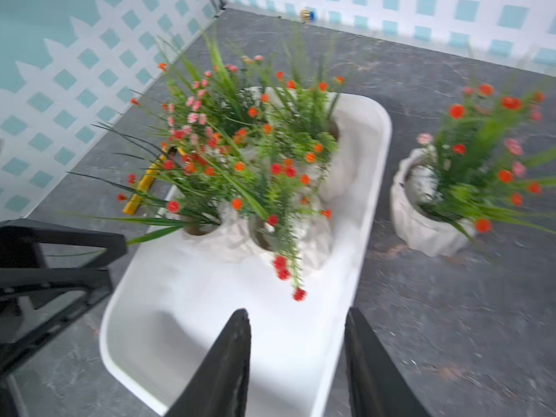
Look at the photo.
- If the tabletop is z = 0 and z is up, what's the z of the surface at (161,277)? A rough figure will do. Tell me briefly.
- Its height is 3 cm.
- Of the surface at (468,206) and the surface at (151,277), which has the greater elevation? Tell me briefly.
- It's the surface at (468,206).
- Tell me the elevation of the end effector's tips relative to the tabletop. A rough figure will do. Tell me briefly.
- I'd estimate 23 cm.
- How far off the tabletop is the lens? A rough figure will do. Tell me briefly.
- It's 34 cm up.
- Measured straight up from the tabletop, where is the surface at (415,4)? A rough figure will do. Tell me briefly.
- It's 4 cm up.
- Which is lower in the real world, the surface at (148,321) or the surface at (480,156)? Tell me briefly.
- The surface at (148,321) is lower.
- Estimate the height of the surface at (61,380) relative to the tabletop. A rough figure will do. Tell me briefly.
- Its height is 0 cm.
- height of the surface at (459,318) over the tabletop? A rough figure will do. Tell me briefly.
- Its height is 0 cm.
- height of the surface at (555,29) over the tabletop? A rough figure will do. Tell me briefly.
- It's 3 cm up.
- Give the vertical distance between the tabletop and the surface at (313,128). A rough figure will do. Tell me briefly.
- Its height is 13 cm.
